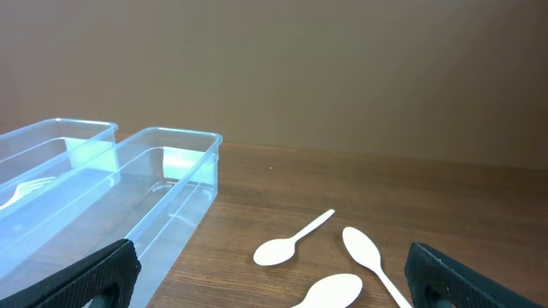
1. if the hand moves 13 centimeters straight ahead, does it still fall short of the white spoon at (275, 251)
yep
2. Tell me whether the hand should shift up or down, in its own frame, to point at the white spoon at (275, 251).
down
